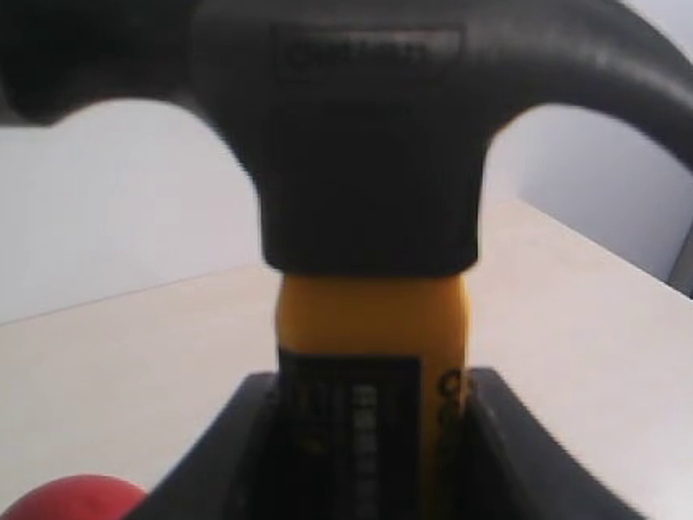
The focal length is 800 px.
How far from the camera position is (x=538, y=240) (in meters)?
0.87

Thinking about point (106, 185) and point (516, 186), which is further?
point (516, 186)

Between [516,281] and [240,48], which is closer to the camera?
[240,48]

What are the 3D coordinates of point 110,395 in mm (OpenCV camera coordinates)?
(-157, 89, 545)

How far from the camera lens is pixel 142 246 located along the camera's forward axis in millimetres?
629

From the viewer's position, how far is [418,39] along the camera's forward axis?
0.261 ft

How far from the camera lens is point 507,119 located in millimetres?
85

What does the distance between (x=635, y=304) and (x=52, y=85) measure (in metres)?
0.77

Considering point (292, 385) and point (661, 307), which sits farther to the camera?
point (661, 307)

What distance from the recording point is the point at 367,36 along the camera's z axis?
0.261 feet

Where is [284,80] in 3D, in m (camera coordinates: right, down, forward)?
(-0.006, -0.018, 0.082)

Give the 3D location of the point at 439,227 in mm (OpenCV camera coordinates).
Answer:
(10, -4, 90)

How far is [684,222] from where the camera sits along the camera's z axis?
1186 mm

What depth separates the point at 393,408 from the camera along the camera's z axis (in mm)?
98

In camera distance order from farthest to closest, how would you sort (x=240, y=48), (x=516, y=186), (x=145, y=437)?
1. (x=516, y=186)
2. (x=145, y=437)
3. (x=240, y=48)

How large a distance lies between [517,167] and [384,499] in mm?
829

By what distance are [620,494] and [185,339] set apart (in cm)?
32.7

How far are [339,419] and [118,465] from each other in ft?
1.41

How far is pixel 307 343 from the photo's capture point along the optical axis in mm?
96

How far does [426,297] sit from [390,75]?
2.7 cm

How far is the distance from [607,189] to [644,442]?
49.0 cm

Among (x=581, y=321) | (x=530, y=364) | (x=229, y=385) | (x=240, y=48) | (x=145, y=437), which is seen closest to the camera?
(x=240, y=48)

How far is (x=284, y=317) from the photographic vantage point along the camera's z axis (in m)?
0.10
